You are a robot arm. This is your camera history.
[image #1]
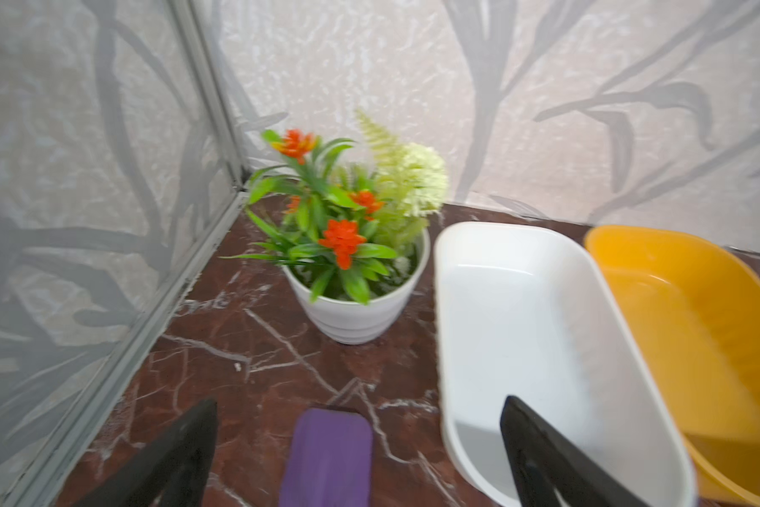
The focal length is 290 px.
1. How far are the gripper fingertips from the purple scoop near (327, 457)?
Around 7.0 inches to the purple scoop near (327, 457).
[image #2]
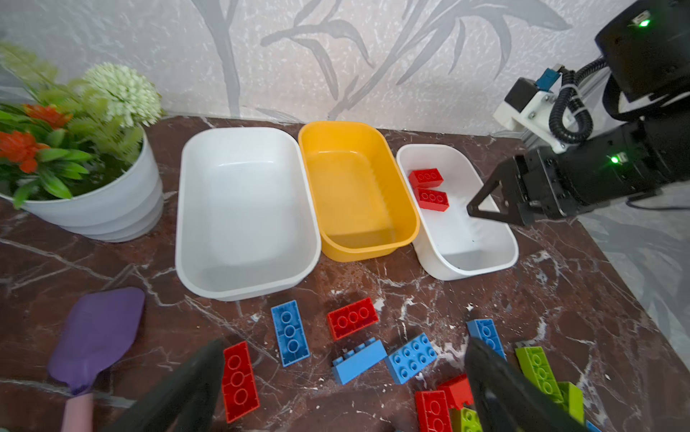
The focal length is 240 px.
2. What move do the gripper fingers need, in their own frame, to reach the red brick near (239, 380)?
To get to the red brick near (239, 380): 4.4 inches left, 7.1 inches down and 3.9 inches forward.
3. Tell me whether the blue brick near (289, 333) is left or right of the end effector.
The blue brick near (289, 333)? left.
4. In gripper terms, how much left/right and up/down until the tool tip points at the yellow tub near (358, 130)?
Move the gripper 1.4 inches right and 0.5 inches up.
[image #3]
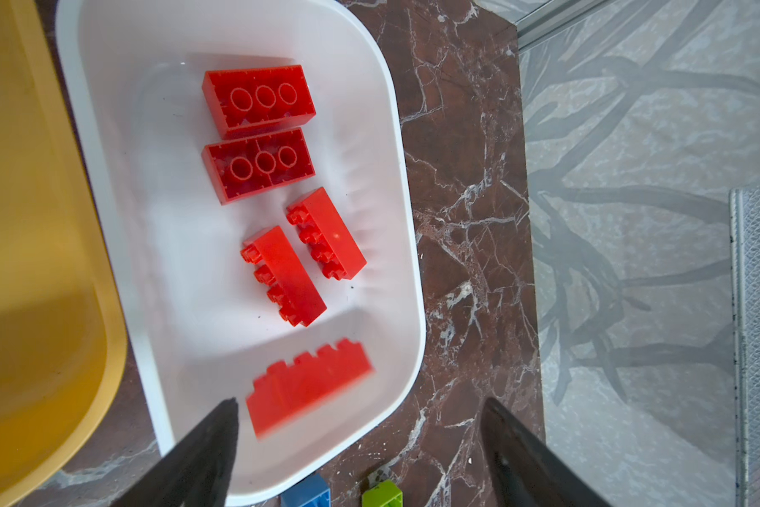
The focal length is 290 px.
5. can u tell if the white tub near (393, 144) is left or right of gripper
Pretty sure it's right.
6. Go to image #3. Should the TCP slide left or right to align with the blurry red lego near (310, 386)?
Hmm, left.
